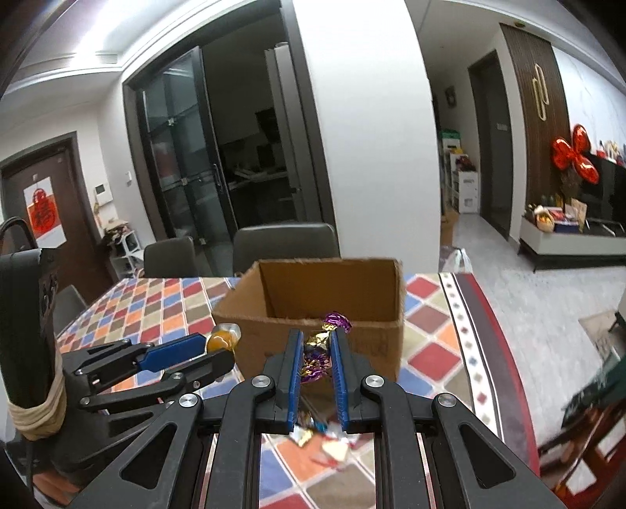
Prompt: what is distance of the spot at [240, 208] to the camera
A rough figure will do. Use a full sentence.
Response: In camera coordinates, the spot at [240, 208] has a depth of 315 cm.

Prompt: what is distance of the spot at [238, 322] to the camera
A rough figure will do. Use a full sentence.
Response: In camera coordinates, the spot at [238, 322] has a depth of 27 cm.

Prompt: what is distance of the spot at [285, 174] to the camera
A rough figure will do. Use a full sentence.
Response: In camera coordinates, the spot at [285, 174] has a depth of 315 cm.

Prompt: what is distance of the spot at [434, 204] to the camera
A rough figure will do. Use a full sentence.
Response: In camera coordinates, the spot at [434, 204] has a depth of 115 cm.

Prompt: what is distance of the spot at [447, 391] to the camera
A rough figure will do. Use a full sentence.
Response: In camera coordinates, the spot at [447, 391] has a depth of 27 cm.

Prompt: what is distance of the spot at [388, 138] to the camera
A rough figure will do. Use a full sentence.
Response: In camera coordinates, the spot at [388, 138] has a depth of 104 cm.

Prompt: Depth estimate for the spot at [174, 234], please. A rough figure will do. Use a full sentence.
Response: The camera is separated from the spot at [174, 234] by 180 cm.

Prompt: What's the length of the vector from the spot at [240, 208] to the spot at [388, 138]? A rough figure will do. Use a full sentence.
Response: The spot at [240, 208] and the spot at [388, 138] sit about 254 cm from each other.

